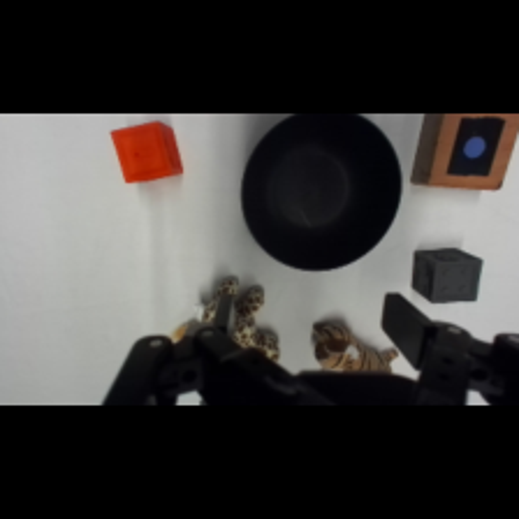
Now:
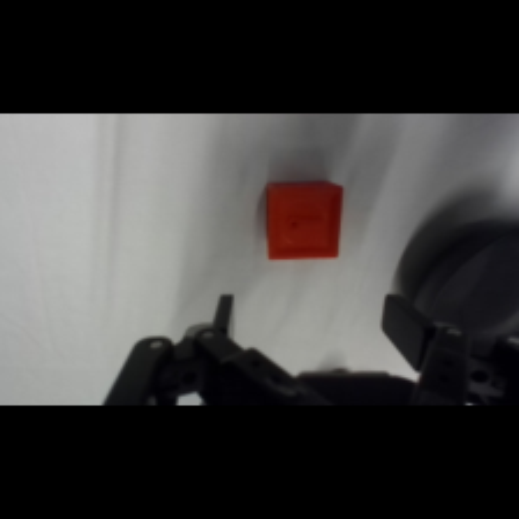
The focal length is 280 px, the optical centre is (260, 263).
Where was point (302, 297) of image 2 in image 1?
[183, 223]
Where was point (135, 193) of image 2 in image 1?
[43, 163]
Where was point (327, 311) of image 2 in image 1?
[205, 231]
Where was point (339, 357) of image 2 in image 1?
[226, 269]
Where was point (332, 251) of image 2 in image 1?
[171, 171]
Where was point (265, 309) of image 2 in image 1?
[159, 238]
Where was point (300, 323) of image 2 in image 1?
[188, 245]
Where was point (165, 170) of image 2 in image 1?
[60, 142]
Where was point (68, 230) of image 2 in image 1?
[3, 200]
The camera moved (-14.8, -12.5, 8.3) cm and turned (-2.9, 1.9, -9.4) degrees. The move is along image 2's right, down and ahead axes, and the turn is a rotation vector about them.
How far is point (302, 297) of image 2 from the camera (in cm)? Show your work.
Same point in image 1: (183, 223)
Lens distortion: small
Corrected for the turn = (183, 223) rotated by (2.9, -1.9, 9.4) degrees = (181, 195)
Disparity in x = 181 − 302 = -121 px
Pixels from centre = 181 − 260 = -79 px
Depth = (focal length × move right − pixels from centre × move ahead) ÷ disparity = (280 × (-14.8) − (-79) × 8.3) ÷ (-121) = (-4144 − (-655.7)) ÷ (-121) = -3488.3 ÷ (-121) = 28.8 cm
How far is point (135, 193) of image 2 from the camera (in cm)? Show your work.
Same point in image 1: (43, 163)
Lens distortion: small
Corrected for the turn = (43, 163) rotated by (2.9, -1.9, 9.4) degrees = (44, 107)
Disparity in x = 44 − 135 = -91 px
Pixels from centre = 44 − 260 = -216 px
Depth = (focal length × move right − pixels from centre × move ahead) ÷ disparity = (280 × (-14.8) − (-216) × 8.3) ÷ (-91) = (-4144 − (-1792.8)) ÷ (-91) = -2351.2 ÷ (-91) = 25.8 cm
